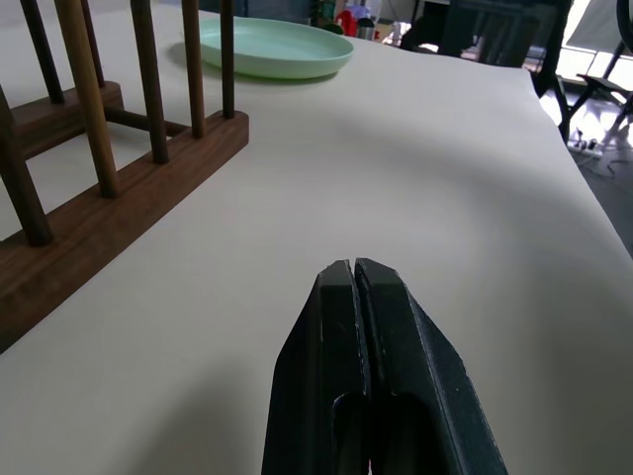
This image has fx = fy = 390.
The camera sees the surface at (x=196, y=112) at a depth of 22.7 cm.
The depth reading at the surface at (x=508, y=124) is 39.2 cm.
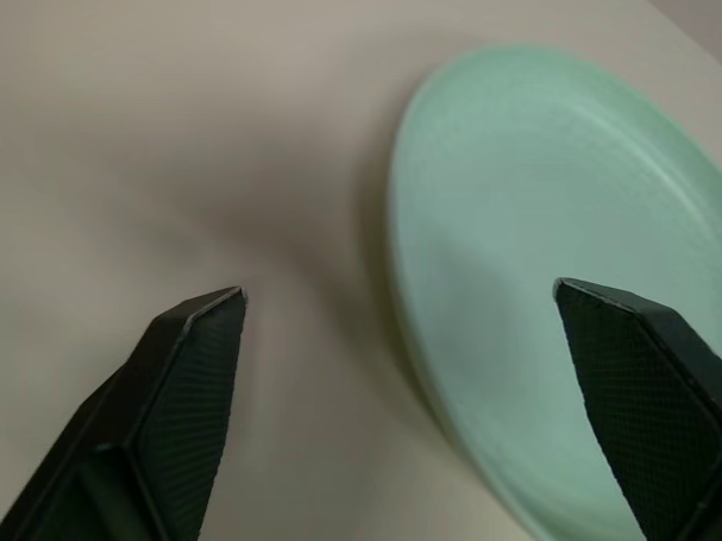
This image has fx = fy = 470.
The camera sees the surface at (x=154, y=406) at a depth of 6.1 cm.
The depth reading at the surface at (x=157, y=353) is 6.8 cm.
